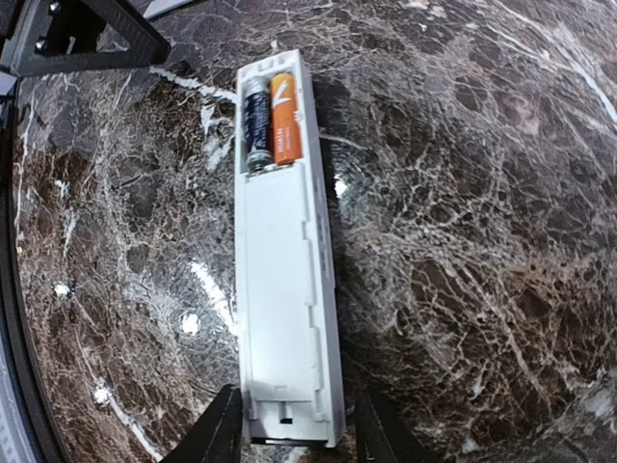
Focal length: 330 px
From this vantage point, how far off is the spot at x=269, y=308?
Around 97 millimeters
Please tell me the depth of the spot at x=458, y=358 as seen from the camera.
Around 96 millimeters
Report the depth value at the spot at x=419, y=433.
Around 93 millimeters
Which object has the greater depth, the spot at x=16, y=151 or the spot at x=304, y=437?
The spot at x=16, y=151
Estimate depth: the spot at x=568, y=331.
Around 84 millimeters
